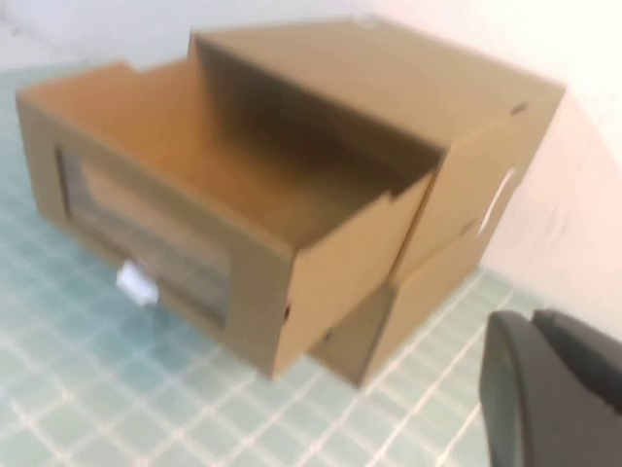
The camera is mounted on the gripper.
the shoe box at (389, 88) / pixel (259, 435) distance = 0.339 m
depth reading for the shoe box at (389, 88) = 0.549 m
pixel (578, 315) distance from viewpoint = 0.788 m
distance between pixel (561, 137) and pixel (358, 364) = 0.378 m
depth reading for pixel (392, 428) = 0.570 m
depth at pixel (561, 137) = 0.716 m
